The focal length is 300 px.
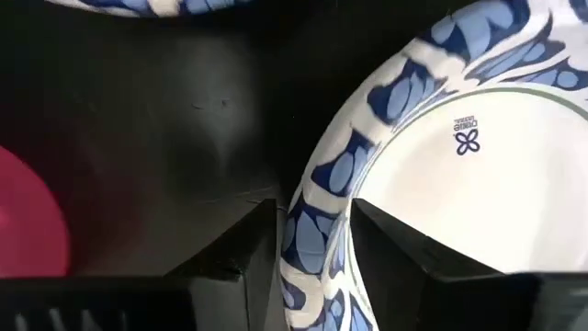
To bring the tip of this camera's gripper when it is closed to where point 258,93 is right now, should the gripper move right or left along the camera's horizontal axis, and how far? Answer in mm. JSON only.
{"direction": "left", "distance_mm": 25}

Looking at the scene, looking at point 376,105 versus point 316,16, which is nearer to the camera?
point 376,105

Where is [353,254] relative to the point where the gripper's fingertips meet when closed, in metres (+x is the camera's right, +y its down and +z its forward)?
(0.014, 0.016, 0.008)

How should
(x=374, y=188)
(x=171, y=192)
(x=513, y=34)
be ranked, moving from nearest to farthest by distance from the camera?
(x=513, y=34), (x=374, y=188), (x=171, y=192)

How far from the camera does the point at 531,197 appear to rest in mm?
130

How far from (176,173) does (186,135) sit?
0.69 inches

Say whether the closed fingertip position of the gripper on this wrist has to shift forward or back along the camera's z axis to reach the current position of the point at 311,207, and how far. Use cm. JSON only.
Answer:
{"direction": "back", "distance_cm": 1.9}

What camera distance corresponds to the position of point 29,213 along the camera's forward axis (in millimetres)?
129

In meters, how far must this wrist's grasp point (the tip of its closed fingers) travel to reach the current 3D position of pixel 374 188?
0.024

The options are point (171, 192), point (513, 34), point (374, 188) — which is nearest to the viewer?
point (513, 34)

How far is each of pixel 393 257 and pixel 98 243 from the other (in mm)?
134

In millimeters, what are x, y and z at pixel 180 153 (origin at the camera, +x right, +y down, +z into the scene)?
(-49, -5, 133)

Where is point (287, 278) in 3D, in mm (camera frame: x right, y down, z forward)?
(-1, 36, 96)

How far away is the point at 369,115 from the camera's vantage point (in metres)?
0.085

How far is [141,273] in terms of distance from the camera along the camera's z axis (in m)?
0.143

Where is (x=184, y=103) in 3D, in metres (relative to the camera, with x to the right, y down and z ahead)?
(-0.047, -0.027, 0.130)

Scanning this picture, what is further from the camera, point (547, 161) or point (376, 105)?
point (547, 161)

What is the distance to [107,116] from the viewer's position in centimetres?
12.9

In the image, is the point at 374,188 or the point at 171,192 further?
the point at 171,192

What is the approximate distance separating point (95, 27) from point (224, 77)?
5.6cm

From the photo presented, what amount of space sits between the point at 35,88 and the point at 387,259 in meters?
0.152

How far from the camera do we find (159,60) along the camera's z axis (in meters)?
0.126

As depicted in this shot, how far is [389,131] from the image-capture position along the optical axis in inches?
3.46

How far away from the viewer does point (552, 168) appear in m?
0.126

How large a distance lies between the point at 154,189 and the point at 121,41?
0.065 meters

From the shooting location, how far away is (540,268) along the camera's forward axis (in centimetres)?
14.1

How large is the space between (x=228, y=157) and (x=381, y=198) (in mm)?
68
